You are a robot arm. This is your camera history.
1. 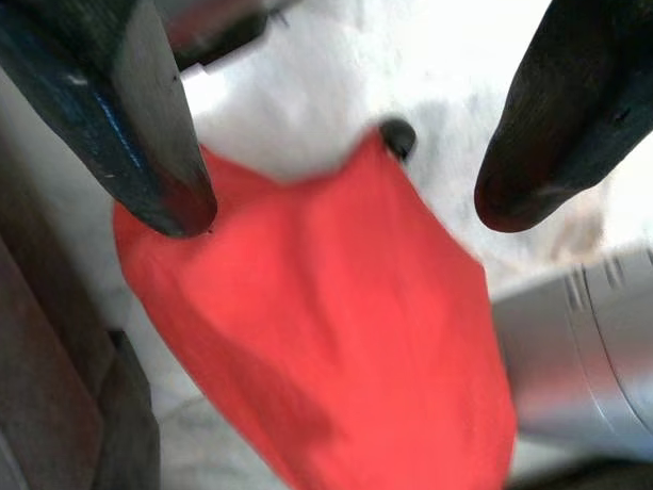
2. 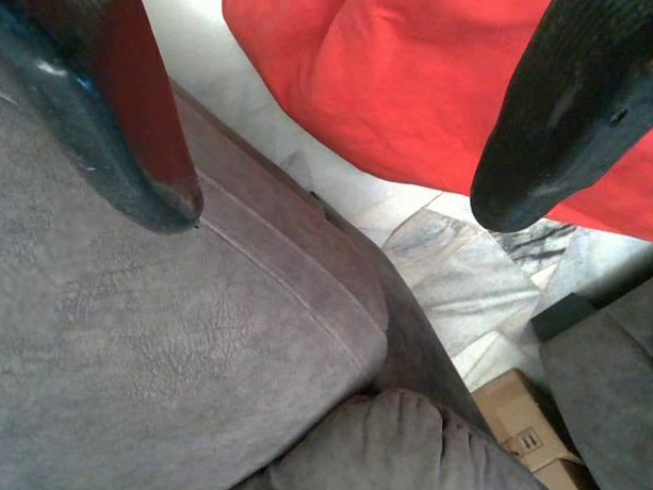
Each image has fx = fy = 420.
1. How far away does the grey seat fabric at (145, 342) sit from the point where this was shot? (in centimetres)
26.6 cm
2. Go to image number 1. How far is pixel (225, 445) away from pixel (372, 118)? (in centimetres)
68.9 cm
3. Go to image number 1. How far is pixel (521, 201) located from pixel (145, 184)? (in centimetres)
7.2 cm
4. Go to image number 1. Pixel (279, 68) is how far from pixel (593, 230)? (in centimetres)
62.2 cm
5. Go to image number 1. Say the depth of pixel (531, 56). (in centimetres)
7.4 cm
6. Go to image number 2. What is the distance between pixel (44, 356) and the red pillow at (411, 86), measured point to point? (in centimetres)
29.8 cm
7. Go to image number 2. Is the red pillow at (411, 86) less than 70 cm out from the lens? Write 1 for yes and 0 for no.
1
